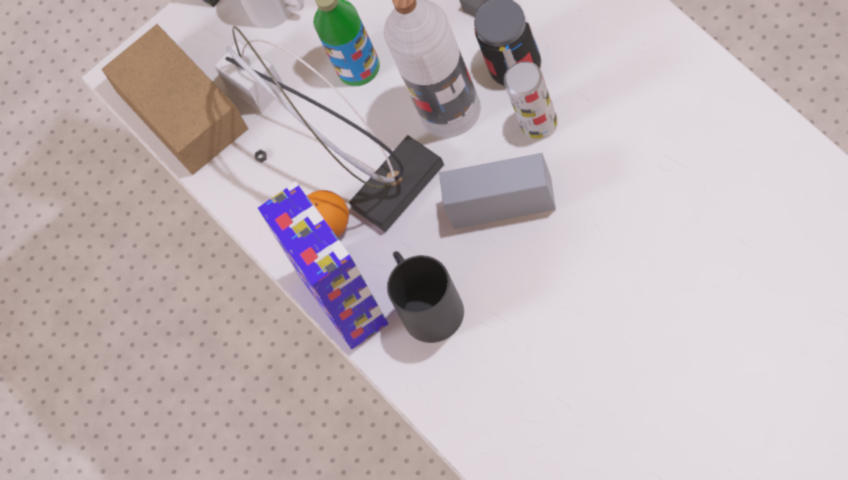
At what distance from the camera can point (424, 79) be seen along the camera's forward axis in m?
3.384

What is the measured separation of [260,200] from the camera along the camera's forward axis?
3.555 meters

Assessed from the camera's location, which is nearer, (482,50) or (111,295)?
(482,50)

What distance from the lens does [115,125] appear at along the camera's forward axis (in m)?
4.666

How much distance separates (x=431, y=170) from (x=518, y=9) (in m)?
0.254

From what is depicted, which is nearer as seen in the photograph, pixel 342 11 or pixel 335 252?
pixel 335 252

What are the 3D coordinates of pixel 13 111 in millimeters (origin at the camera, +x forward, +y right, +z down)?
(4727, -772, -242)

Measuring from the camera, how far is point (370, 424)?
430.0 cm

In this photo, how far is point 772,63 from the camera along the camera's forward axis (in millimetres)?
4434

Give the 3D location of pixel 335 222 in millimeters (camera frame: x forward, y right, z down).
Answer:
(3455, -122, -24)

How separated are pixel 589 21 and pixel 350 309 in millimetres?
570

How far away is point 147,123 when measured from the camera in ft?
11.848

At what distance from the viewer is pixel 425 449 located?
4.259 meters

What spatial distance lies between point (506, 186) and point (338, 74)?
34.7cm

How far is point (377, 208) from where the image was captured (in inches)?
137.04

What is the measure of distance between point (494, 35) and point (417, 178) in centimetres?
22.7

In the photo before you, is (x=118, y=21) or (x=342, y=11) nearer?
(x=342, y=11)

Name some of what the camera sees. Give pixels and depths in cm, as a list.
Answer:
- mug [425,298]: 343.0 cm
